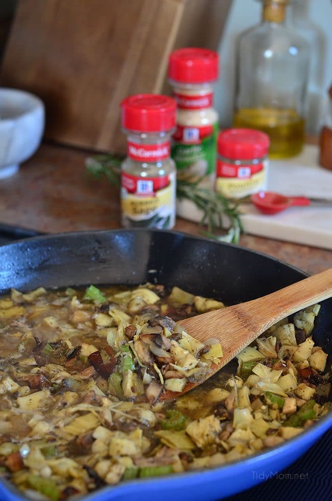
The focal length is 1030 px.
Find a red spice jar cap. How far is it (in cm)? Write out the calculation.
Pixel: (148, 113)
Edges: (121, 113), (175, 113)
Span in the image = 175 - 121 = 54 px
Physical span: about 4.2 cm
Depth = focal length * physical span / span in the image = 1030 * 4.2 / 54 = 80.1 cm
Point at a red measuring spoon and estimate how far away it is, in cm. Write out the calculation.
Pixel: (276, 201)
Edges: (252, 201), (310, 201)
Span in the image = 310 - 252 = 58 px
Physical span: about 4.8 cm
Depth = focal length * physical span / span in the image = 1030 * 4.8 / 58 = 85.2 cm
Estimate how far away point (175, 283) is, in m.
0.764
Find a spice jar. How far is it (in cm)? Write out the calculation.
Pixel: (148, 162)
Edges: (148, 94), (148, 227)
Span in the image = 227 - 94 = 133 px
Physical span: about 10.6 cm
Depth = focal length * physical span / span in the image = 1030 * 10.6 / 133 = 82.1 cm
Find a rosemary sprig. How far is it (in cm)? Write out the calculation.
Pixel: (186, 192)
Edges: (87, 158), (241, 224)
Span in the image = sqrt((241 - 87)^2 + (224 - 158)^2) = 168 px
Physical span: about 13.9 cm
Depth = focal length * physical span / span in the image = 1030 * 13.9 / 168 = 85.2 cm
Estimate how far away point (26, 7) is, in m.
1.013
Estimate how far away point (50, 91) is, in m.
1.003
